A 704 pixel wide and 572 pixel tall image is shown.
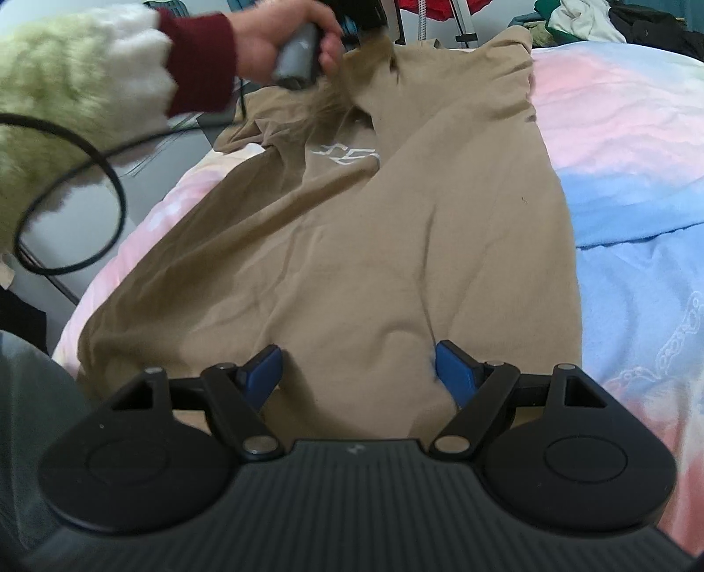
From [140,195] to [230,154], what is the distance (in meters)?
0.84

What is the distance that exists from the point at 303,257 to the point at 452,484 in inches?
6.63

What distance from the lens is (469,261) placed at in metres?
0.17

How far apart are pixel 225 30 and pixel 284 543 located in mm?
298

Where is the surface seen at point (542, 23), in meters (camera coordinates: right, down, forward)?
(0.726, -0.989, 0.836)

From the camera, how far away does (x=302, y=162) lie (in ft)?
1.08

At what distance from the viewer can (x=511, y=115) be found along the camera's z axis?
252 mm

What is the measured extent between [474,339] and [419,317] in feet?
0.09

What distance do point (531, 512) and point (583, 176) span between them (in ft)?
0.80

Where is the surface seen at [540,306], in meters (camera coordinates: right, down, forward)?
(0.091, 0.016, 0.144)

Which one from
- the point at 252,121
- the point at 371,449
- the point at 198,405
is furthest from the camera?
the point at 252,121

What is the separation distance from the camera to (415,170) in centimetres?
22.7

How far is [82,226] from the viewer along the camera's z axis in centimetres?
104.8

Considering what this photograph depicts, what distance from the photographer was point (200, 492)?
4.3 cm

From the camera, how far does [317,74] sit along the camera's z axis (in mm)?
259

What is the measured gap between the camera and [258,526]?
0.04m

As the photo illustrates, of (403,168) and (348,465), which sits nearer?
(348,465)

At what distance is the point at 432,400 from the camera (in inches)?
4.87

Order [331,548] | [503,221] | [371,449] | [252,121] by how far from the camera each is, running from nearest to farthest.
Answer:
[331,548] < [371,449] < [503,221] < [252,121]

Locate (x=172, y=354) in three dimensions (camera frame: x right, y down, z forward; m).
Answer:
(-0.115, 0.050, 0.174)

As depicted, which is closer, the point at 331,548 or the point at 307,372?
the point at 331,548

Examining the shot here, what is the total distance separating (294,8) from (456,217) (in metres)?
0.24
